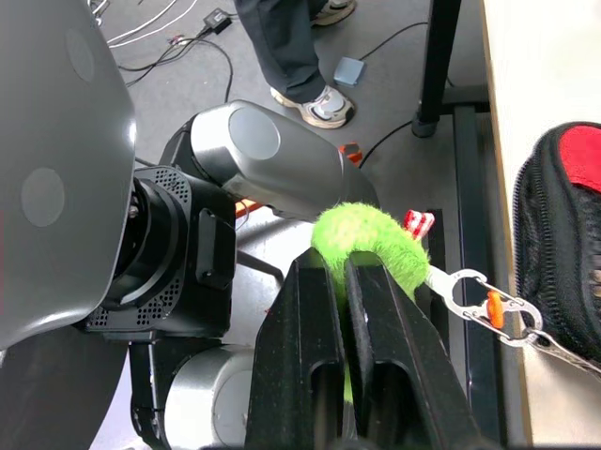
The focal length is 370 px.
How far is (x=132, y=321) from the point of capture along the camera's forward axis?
26.5cm

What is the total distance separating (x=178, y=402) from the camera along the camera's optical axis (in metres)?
0.271

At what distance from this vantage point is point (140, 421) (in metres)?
0.282

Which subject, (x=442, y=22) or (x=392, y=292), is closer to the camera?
(x=392, y=292)

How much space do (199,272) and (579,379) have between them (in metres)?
0.234

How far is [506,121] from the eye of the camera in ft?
0.631

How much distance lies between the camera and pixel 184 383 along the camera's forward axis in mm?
278

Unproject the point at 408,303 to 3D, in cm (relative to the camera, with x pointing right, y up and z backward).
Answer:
(2.1, -1.5, -7.1)

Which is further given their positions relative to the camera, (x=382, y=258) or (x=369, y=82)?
(x=369, y=82)

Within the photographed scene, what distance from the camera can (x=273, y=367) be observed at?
0.201 ft

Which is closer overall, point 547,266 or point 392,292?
point 392,292

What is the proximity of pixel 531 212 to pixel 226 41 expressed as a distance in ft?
4.687

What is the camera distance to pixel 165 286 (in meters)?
0.268

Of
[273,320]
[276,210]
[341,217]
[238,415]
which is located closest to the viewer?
[273,320]

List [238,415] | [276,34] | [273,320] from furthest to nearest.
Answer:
[276,34], [238,415], [273,320]

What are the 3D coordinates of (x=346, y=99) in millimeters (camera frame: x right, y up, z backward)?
(149, 384, -1121)

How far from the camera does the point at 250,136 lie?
1.135 ft

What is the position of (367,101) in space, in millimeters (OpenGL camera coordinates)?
(215, 384, -1136)

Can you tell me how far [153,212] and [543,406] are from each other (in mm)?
242

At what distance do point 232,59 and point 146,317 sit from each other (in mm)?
1264

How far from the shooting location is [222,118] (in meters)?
0.342

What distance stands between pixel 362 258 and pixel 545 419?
0.434ft

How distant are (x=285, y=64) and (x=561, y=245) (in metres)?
0.985
